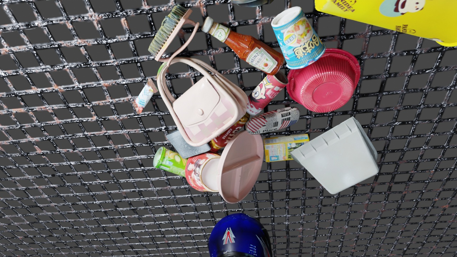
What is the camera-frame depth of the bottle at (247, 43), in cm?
76.3
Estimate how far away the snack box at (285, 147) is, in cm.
103.9
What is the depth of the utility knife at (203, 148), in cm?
103.6
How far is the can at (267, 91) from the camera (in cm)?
86.6
